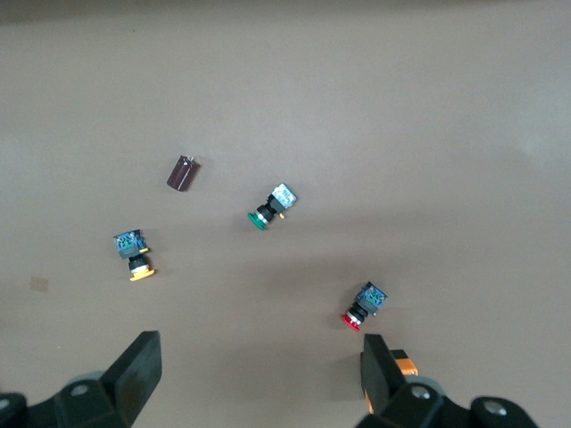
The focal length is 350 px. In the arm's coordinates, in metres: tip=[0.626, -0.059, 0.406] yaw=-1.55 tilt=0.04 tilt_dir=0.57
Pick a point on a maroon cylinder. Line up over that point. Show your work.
Maroon cylinder: at (185, 169)
Spot straight below the gripper: (283, 230)
Error right in the picture ≈ -0.151 m
Error up in the picture ≈ 0.100 m
Picture right, in the arm's axes = (cos(yaw), sin(yaw)) = (cos(-1.55), sin(-1.55)) = (0.021, -1.000)
Picture up, in the arm's axes = (-sin(yaw), cos(yaw)) = (1.000, 0.021)
Move = error right * picture right + error up * picture up = -0.151 * (0.021, -1.000) + 0.100 * (1.000, 0.021) = (0.097, 0.153) m
New position = tip + move = (0.626, -0.059) + (0.097, 0.153) = (0.723, 0.094) m
Distance to move = sqrt(0.097^2 + 0.153^2) = 0.181 m
Lined up already (within 0.02 m)? 0.181 >= 0.02, so no
